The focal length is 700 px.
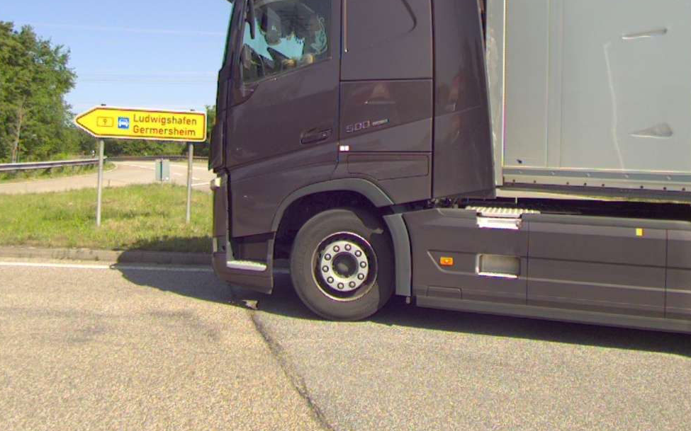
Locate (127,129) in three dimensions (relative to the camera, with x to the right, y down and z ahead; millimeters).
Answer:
(-3773, -1432, 11764)

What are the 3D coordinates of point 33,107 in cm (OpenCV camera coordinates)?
(-2982, -984, 6419)

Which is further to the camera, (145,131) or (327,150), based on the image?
(145,131)

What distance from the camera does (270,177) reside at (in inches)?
252

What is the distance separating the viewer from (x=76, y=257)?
8893 mm

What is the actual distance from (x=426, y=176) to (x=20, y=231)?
20.6ft

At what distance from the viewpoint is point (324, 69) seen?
6.25m

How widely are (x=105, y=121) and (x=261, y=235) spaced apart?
20.2 ft

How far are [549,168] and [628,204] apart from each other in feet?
5.36

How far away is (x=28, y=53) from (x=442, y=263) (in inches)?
3168

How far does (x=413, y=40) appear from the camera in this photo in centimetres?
604

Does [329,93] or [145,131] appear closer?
[329,93]

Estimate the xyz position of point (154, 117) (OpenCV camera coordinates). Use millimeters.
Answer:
(-3330, -1655, 11922)

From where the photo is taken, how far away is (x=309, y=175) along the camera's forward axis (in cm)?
631

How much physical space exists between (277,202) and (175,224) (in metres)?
5.67

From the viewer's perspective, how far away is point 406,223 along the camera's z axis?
20.6ft

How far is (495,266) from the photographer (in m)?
6.03

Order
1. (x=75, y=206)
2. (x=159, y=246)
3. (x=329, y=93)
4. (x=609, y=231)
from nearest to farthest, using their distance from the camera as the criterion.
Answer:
(x=609, y=231) → (x=329, y=93) → (x=159, y=246) → (x=75, y=206)

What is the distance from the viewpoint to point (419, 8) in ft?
19.7

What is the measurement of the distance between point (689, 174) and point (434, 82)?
6.88 ft

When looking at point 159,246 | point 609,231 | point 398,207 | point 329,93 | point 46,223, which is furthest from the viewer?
point 46,223

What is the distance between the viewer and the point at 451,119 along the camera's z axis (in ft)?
19.7

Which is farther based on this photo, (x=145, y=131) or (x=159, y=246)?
(x=145, y=131)
